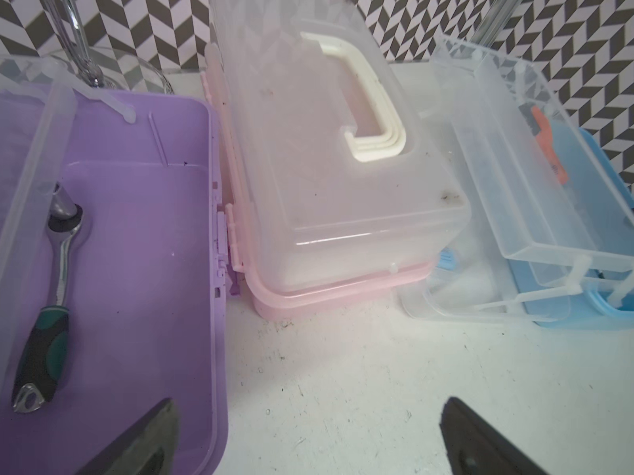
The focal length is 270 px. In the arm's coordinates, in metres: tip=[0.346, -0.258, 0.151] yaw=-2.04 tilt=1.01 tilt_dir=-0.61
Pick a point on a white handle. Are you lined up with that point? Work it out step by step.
White handle: at (375, 147)
Spot straight below the gripper: (253, 407)
Offset right in the picture ≈ 0.064 m
Offset up in the picture ≈ 0.150 m
Picture right, in the arm's axes = (cos(yaw), sin(yaw)) = (cos(-2.04), sin(-2.04)) = (-0.452, -0.892)
Picture up, in the arm's axes = (-sin(yaw), cos(yaw)) = (0.892, -0.452)
Move = offset right · picture right + offset up · picture up = 0.064 · (-0.452, -0.892) + 0.150 · (0.892, -0.452) = (0.105, -0.125) m
New position = tip + move = (0.346, -0.258) + (0.105, -0.125) = (0.451, -0.383) m
Distance to move = √(0.105² + (-0.125)²) = 0.163 m
Lined up (within 0.02 m)? 0.163 ≥ 0.02, so no
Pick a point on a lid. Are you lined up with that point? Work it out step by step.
Lid: at (353, 203)
Spot straight below the gripper: (253, 407)
Offset right in the picture ≈ 0.044 m
Offset up in the picture ≈ 0.102 m
Picture right, in the arm's axes = (cos(yaw), sin(yaw)) = (cos(-2.04), sin(-2.04)) = (-0.452, -0.892)
Picture up, in the arm's axes = (-sin(yaw), cos(yaw)) = (0.892, -0.452)
Move = offset right · picture right + offset up · picture up = 0.044 · (-0.452, -0.892) + 0.102 · (0.892, -0.452) = (0.071, -0.085) m
New position = tip + move = (0.346, -0.258) + (0.071, -0.085) = (0.417, -0.343) m
Distance to move = √(0.071² + (-0.085)²) = 0.111 m
Lined up (within 0.02 m)? 0.111 ≥ 0.02, so no
